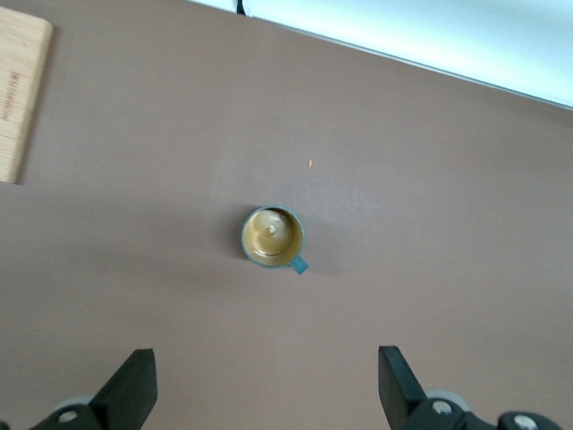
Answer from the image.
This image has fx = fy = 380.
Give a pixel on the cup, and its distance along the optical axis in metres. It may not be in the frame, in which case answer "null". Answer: (273, 237), 0.581 metres
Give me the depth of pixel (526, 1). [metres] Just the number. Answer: 0.513
